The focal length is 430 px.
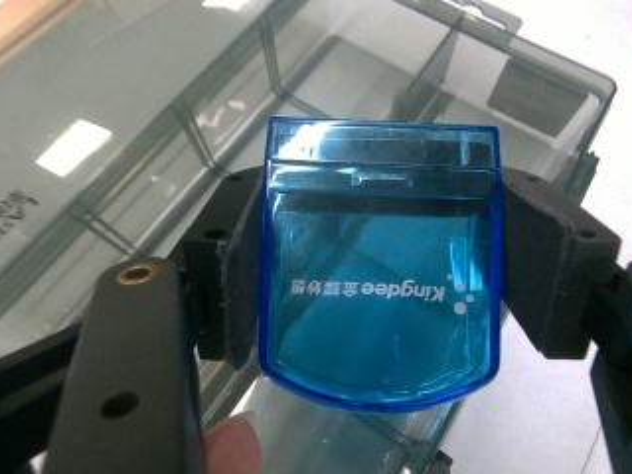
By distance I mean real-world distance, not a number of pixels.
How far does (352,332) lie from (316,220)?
0.074 feet

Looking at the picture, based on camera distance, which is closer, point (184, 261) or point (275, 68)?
point (184, 261)

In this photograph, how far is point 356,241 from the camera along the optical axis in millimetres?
82

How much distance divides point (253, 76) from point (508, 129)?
122mm

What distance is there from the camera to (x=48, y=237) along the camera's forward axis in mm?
137

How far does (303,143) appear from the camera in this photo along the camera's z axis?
0.290ft

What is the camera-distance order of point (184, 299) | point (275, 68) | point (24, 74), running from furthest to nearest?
point (24, 74) → point (275, 68) → point (184, 299)

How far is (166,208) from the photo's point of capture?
7.13 inches

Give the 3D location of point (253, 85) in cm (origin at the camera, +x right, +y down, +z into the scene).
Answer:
(-2.9, -7.1, 20.3)

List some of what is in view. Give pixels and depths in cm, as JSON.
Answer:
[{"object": "small translucent blue box", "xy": [382, 271], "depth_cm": 8.0}]

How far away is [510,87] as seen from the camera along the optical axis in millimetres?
177

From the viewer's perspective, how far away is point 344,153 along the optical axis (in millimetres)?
87

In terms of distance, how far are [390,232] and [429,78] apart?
0.11 meters

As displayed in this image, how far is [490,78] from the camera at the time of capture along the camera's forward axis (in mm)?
180

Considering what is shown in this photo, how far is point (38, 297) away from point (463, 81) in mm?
197

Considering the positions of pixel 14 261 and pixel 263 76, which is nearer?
pixel 14 261

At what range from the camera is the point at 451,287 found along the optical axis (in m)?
0.08

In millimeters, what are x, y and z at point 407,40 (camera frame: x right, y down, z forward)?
(47, -100, 215)
